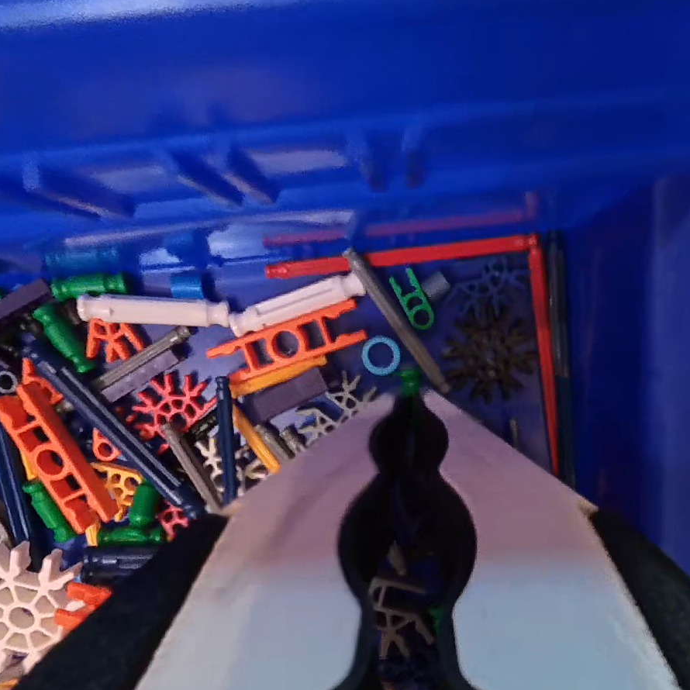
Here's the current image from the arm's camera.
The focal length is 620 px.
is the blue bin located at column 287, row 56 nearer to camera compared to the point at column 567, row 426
Yes
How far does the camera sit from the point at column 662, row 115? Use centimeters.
7.9 cm
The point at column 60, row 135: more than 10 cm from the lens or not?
No
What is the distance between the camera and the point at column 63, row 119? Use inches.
2.9 in
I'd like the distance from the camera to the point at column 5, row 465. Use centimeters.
16.6 cm
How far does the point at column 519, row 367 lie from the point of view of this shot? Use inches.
5.9 in
